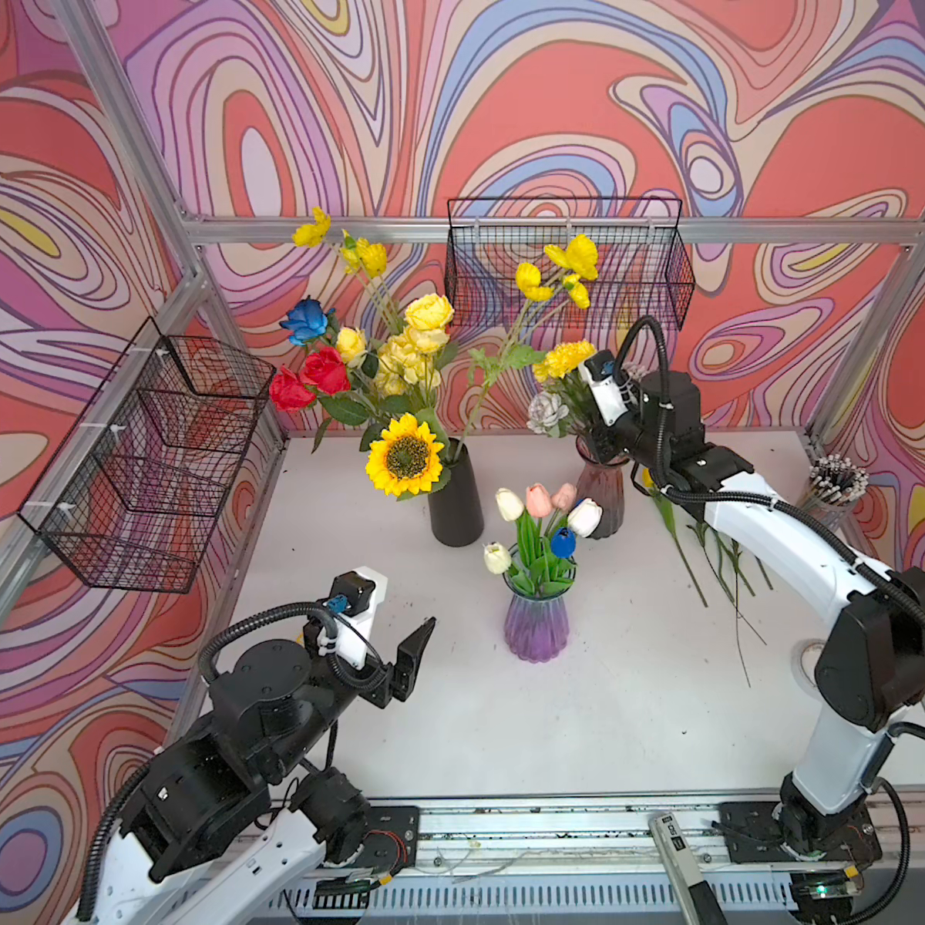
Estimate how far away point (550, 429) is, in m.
0.867
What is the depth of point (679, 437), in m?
0.645
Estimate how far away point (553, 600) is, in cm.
73.5
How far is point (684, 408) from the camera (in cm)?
62.5
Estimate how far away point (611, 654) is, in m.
0.915
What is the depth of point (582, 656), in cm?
91.1
